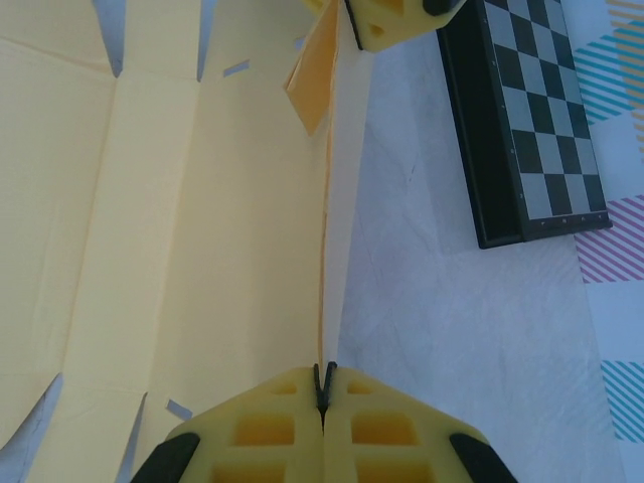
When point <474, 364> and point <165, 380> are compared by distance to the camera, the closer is point <165, 380>.
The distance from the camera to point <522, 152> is thirty-four centimetres.
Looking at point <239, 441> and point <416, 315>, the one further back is point <416, 315>.
